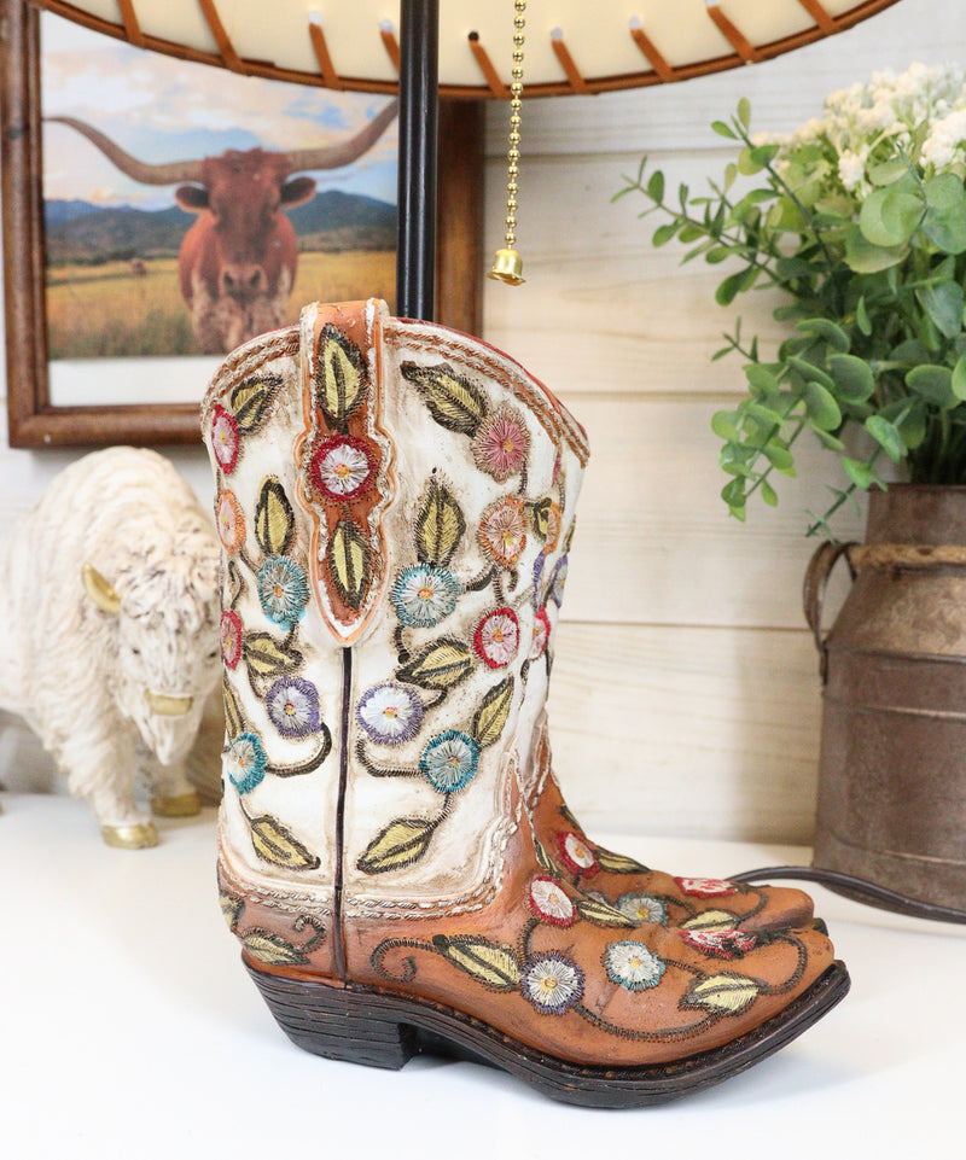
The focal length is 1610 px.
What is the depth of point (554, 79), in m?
0.645
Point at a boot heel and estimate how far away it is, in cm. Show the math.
Pixel: (335, 1022)
Endpoints: (245, 966), (412, 1056)
Size in the image = √((412 - 245)² + (1056 - 966)²) = 190 px
Actual size ≈ 5.7 cm
Depth = focal length × actual size / size in the image = 1610 × 5.7 / 190 = 48.3 cm
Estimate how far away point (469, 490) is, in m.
0.471
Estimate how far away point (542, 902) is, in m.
0.481
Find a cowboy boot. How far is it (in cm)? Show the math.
Pixel: (432, 736)
Endpoints: (287, 332), (565, 1099)
Size in the image = √((565 - 287)² + (1099 - 332)²) = 816 px
Actual size ≈ 24.1 cm
Depth = focal length × actual size / size in the image = 1610 × 24.1 / 816 = 47.6 cm
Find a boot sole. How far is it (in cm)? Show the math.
Pixel: (475, 1041)
Endpoints: (277, 1021), (832, 1007)
Size in the image = √((832 - 277)² + (1021 - 1007)²) = 555 px
Actual size ≈ 16.4 cm
Depth = focal length × actual size / size in the image = 1610 × 16.4 / 555 = 47.6 cm
